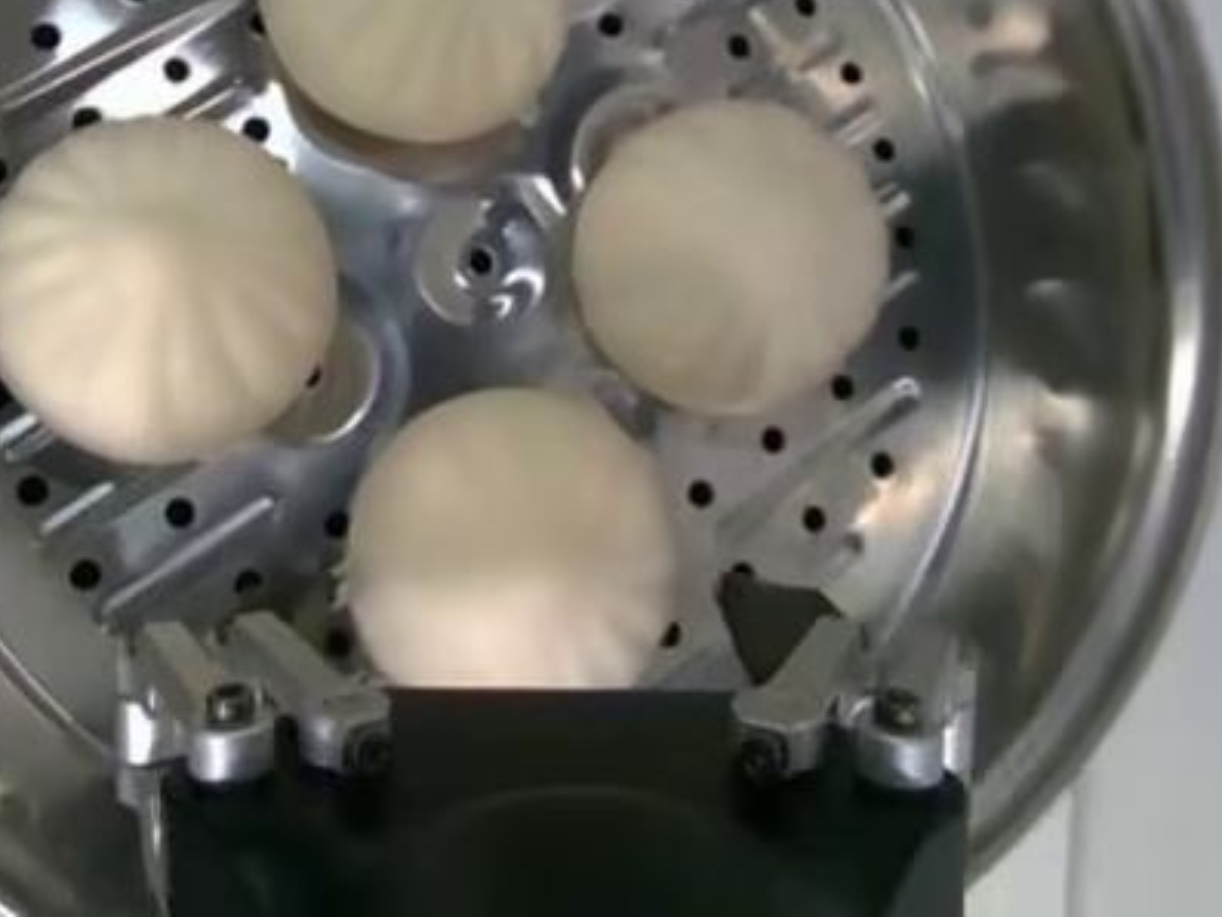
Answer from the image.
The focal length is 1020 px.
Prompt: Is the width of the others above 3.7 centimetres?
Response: yes

